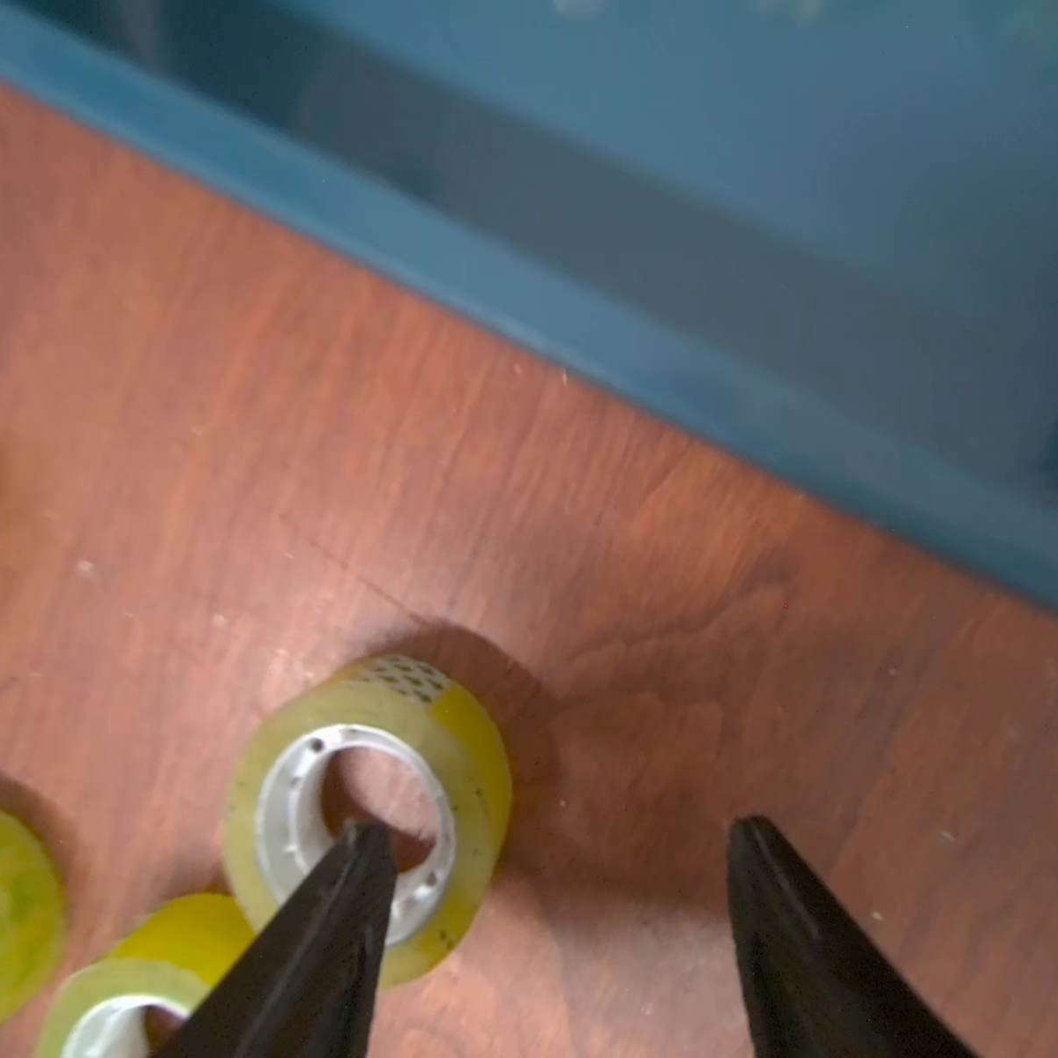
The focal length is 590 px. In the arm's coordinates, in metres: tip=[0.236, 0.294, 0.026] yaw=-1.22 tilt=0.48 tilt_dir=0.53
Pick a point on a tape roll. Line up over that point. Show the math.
Tape roll: pixel (477, 777)
Where the gripper would land: (583, 810)
Offset right in the image ≈ -0.017 m
Offset up in the image ≈ 0.011 m
Image right, in the arm's axes = (cos(yaw), sin(yaw)) = (cos(-1.22), sin(-1.22)) = (0.344, -0.939)
Image up, in the arm's axes = (-sin(yaw), cos(yaw)) = (0.939, 0.344)
Move = offset right × image right + offset up × image up = -0.017 × (0.344, -0.939) + 0.011 × (0.939, 0.344) = (0.004, 0.020) m
New position = tip + move = (0.236, 0.294) + (0.004, 0.020) = (0.240, 0.314) m
Length of the move = √(0.004² + 0.020²) = 0.02040 m
Lined up to begin with (within 0.02 m)? 0.02040 ≥ 0.02, so no
